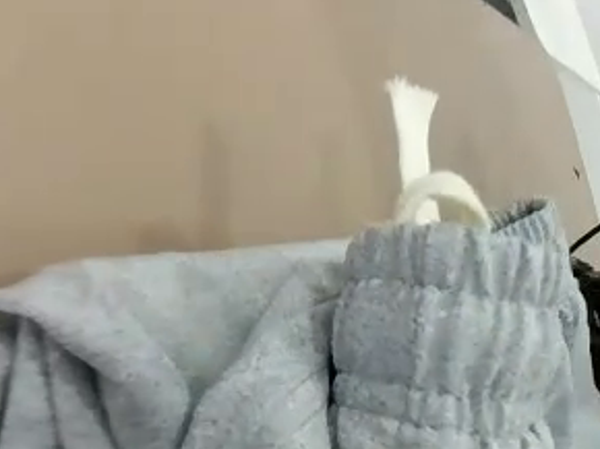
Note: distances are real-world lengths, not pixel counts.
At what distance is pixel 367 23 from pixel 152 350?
23.6 centimetres

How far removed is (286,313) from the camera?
134mm

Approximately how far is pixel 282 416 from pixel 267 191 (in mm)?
114

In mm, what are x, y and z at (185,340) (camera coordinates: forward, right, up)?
(142, -22, -22)

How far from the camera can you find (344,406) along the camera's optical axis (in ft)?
0.406

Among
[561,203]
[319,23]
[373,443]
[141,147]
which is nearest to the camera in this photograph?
[373,443]

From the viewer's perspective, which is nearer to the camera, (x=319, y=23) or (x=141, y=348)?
(x=141, y=348)

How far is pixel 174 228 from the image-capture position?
0.184 m

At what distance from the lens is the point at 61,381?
13.0 centimetres

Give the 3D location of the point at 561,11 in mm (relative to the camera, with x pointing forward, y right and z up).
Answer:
(1005, 370, 315)

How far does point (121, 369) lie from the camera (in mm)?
129

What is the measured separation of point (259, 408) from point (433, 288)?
36mm

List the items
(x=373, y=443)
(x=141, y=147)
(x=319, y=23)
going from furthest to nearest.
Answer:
(x=319, y=23), (x=141, y=147), (x=373, y=443)

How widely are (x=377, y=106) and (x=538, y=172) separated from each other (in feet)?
0.908

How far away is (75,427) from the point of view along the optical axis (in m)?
0.130

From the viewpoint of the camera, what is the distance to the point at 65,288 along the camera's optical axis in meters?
0.130

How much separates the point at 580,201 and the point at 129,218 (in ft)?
1.939

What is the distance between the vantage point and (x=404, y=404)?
122 mm

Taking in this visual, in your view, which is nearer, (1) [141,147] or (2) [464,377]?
(2) [464,377]

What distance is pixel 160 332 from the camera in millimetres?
139

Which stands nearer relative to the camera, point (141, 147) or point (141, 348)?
point (141, 348)

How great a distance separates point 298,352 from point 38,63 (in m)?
0.089

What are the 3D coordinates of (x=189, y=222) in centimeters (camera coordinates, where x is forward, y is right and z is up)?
(18.8, -2.8, 0.1)
